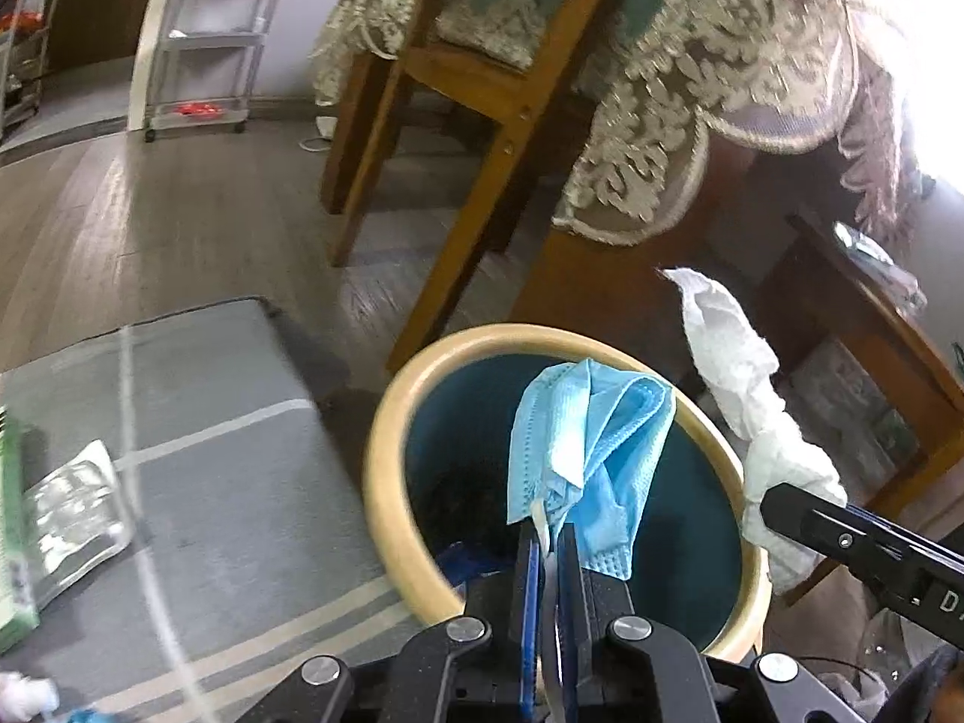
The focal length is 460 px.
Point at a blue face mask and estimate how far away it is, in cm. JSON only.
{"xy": [592, 449], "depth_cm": 13.0}
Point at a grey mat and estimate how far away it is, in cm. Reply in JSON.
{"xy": [202, 404], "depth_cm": 20.7}
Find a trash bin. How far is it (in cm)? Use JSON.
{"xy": [389, 464], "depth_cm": 20.4}
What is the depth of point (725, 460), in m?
0.328
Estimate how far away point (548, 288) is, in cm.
43.8
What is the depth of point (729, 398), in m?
0.190
